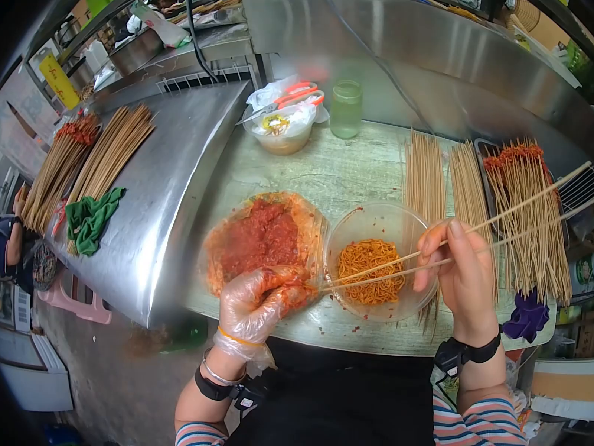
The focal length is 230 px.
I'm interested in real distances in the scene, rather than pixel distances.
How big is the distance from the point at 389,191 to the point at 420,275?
301 mm

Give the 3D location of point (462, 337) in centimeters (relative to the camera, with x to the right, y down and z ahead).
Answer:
(20.4, 14.5, 20.1)

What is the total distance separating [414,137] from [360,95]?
0.19 metres

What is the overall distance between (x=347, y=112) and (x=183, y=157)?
36.7 centimetres

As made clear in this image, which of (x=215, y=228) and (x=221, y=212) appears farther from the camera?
(x=221, y=212)

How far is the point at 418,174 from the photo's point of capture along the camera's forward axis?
0.46 metres

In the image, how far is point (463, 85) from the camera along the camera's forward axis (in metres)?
0.39

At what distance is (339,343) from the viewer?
36.0 cm

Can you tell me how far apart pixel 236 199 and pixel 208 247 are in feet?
0.49

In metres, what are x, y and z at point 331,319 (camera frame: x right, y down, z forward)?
(0.059, 0.172, 0.378)

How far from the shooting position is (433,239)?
0.18 meters

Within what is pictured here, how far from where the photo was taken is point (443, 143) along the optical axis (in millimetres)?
501

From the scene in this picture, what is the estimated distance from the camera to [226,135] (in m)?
0.48

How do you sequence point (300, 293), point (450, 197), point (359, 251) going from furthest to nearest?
point (450, 197) → point (359, 251) → point (300, 293)

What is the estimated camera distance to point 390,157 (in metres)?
0.49

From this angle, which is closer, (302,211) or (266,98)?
(302,211)

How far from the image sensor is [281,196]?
40.5 cm

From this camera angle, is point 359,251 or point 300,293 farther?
point 359,251

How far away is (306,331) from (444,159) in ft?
1.70

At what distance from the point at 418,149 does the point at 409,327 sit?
1.342 ft

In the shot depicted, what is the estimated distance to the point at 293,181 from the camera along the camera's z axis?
49.4cm

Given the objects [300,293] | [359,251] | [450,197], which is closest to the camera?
[300,293]

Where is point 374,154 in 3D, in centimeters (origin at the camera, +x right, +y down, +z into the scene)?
(18.0, -16.3, 49.9)
